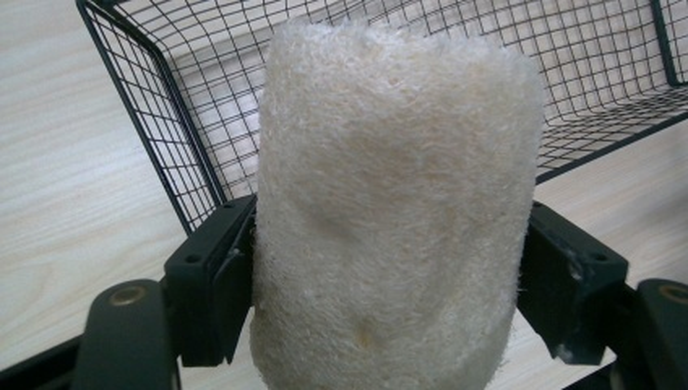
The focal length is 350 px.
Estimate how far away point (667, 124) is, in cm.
19.0
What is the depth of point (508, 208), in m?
0.069
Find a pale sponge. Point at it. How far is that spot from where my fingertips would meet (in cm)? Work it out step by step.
Where the fingertips would meet: at (374, 218), depth ≈ 11.4 cm
Pale sponge: at (403, 112), depth ≈ 5.7 cm
Ahead = object depth - fingertip depth = 5.7 - 11.4 = -5.7 cm
Right of the fingertips ≈ 0.0 cm
Down from the fingertips ≈ -2.1 cm
Total distance = sqrt(ahead^2 + right^2 + down^2) = sqrt((-5.7)^2 + 0.0^2 + (-2.1)^2) = 6.1 cm
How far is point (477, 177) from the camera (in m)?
0.063
